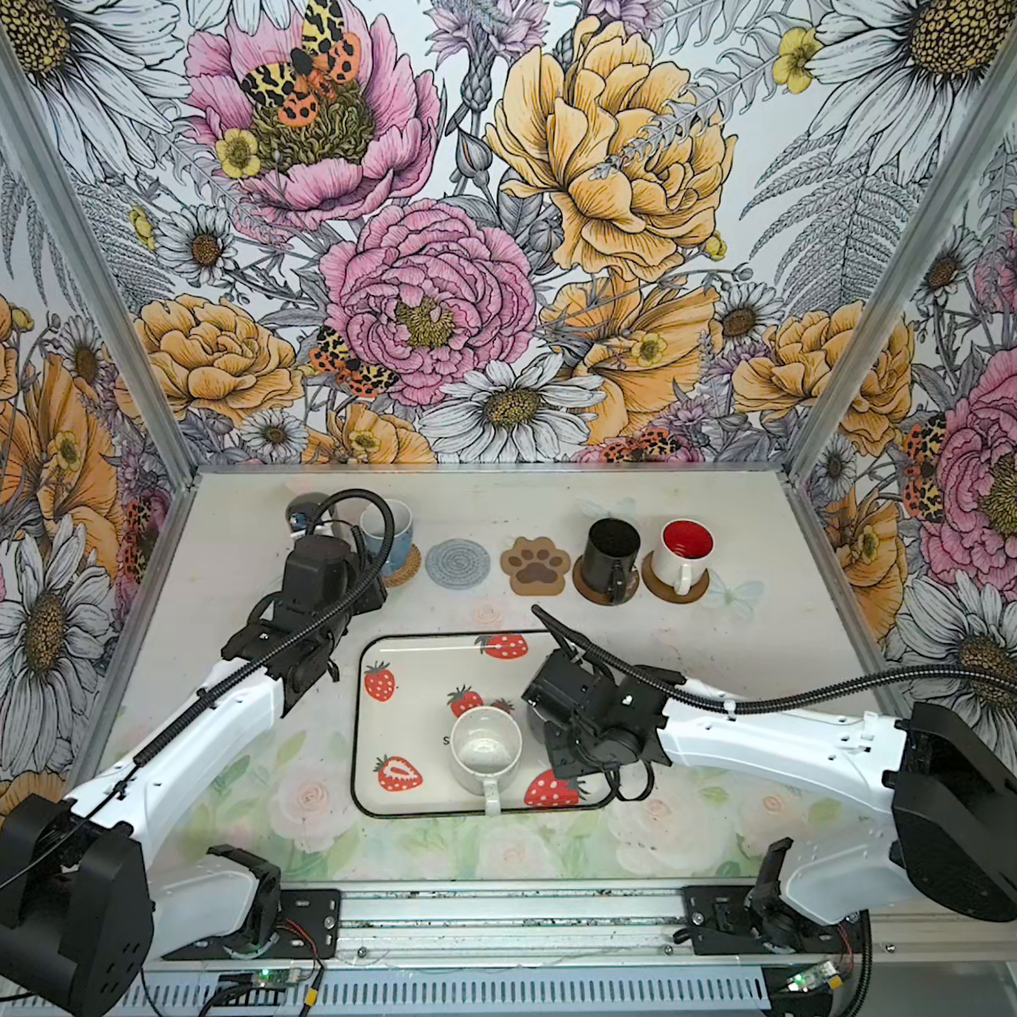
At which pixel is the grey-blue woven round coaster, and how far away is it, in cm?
(453, 564), 109.4 cm
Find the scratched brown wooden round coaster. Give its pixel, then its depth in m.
(579, 569), 1.075 m
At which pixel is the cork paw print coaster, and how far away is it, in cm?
(535, 567), 109.8 cm
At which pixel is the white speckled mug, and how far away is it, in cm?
(487, 742), 87.9 cm
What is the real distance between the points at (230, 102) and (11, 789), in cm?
90.8
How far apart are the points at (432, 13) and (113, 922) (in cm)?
94.1
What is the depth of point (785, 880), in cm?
63.7
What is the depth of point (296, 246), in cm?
95.5
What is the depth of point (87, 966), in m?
0.400
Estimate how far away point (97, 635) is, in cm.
99.4
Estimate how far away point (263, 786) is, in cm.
85.9
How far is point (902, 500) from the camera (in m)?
0.996
